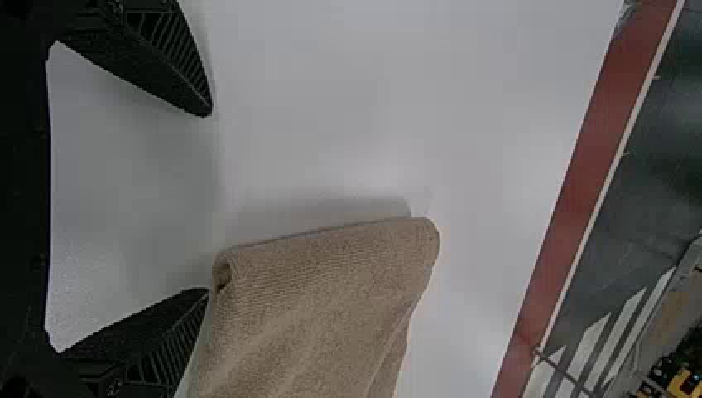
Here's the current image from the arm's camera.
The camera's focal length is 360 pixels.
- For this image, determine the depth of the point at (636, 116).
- approximately 235.9 cm
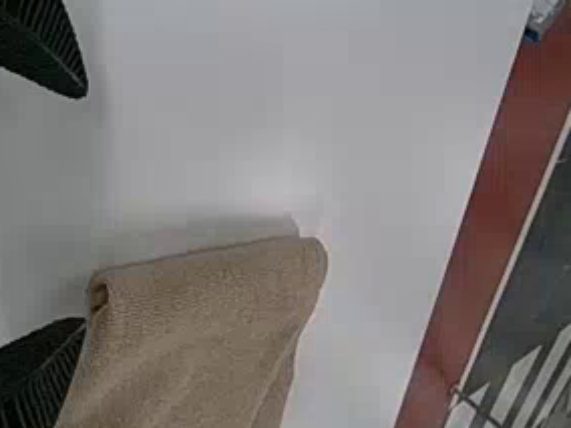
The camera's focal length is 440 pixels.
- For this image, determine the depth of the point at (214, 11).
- approximately 21.4 cm
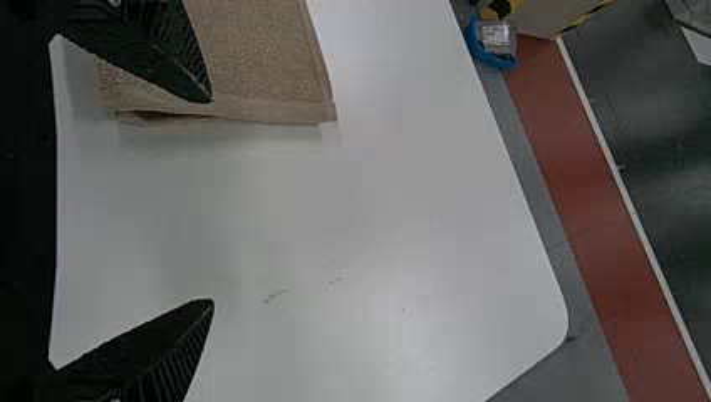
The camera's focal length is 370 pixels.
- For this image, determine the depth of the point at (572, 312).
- approximately 172.8 cm
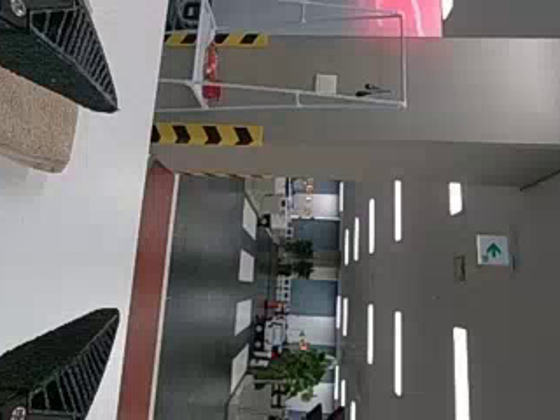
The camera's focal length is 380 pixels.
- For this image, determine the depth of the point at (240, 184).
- approximately 641.4 cm
